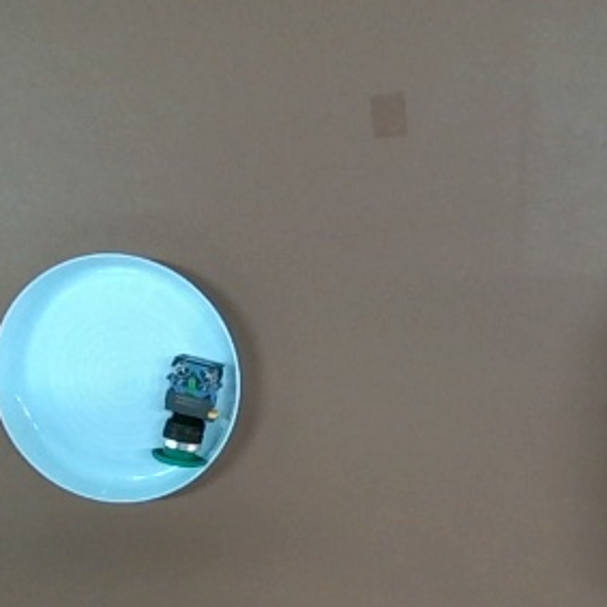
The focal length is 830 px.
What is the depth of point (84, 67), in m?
0.58
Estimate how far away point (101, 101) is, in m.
0.59
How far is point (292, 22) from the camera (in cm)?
57.4
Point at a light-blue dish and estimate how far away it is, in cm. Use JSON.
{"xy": [76, 365], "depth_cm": 61.8}
